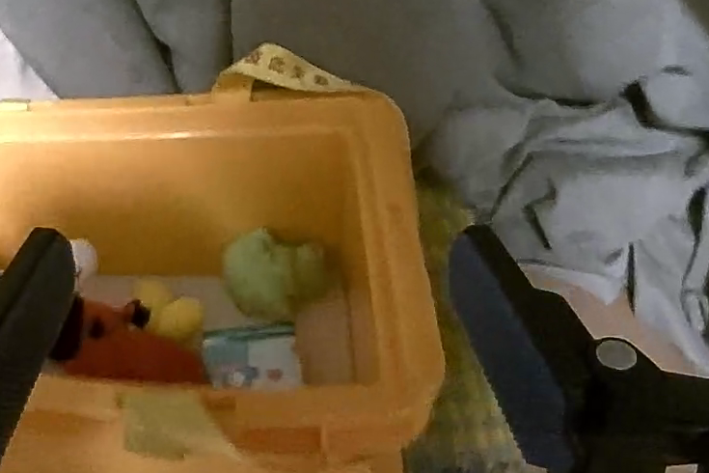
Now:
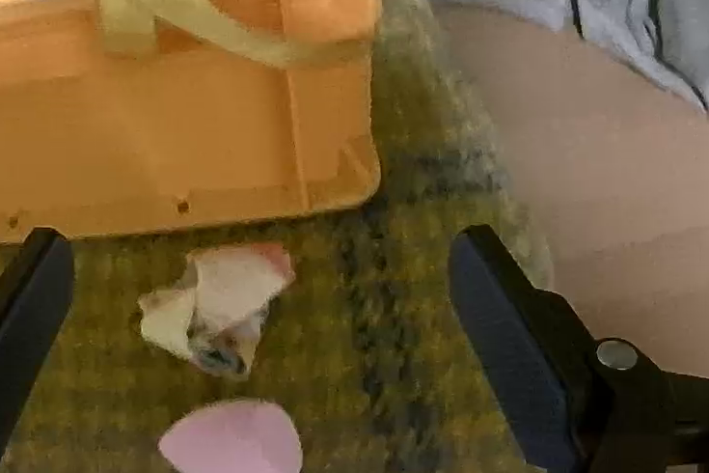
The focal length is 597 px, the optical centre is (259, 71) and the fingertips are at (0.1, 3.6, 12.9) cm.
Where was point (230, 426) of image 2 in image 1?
out of view
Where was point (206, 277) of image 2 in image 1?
out of view
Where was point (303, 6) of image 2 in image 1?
[345, 438]
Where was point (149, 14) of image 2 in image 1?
[177, 442]
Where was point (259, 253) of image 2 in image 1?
out of view
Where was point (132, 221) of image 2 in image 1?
out of view
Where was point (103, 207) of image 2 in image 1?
out of view
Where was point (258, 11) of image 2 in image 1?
[295, 443]
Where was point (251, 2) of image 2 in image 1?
[288, 438]
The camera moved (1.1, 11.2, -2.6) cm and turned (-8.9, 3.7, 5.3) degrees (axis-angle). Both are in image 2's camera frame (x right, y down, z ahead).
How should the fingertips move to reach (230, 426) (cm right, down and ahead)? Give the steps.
Same point in image 1: out of view, so can't triangulate
Depth by eye: about 18.7 cm
Right of the camera: about -1.0 cm
Down from the camera: about 12.7 cm
From the fingertips = (right, down, depth) - fingertips = (-1.0, 12.7, 18.7) - (0.1, 3.6, 12.9) = (-1.1, 9.1, 5.8) cm
Between the fingers? no
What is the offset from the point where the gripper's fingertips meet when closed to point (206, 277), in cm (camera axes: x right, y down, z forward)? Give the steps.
Same point in image 1: out of view, so can't triangulate
Depth by eye: about 23.3 cm
Right of the camera: about -2.1 cm
Down from the camera: about 8.4 cm
From the fingertips = (right, down, depth) - fingertips = (-2.1, 8.4, 23.3) - (0.1, 3.6, 12.9) = (-2.2, 4.8, 10.4) cm
Between the fingers? no
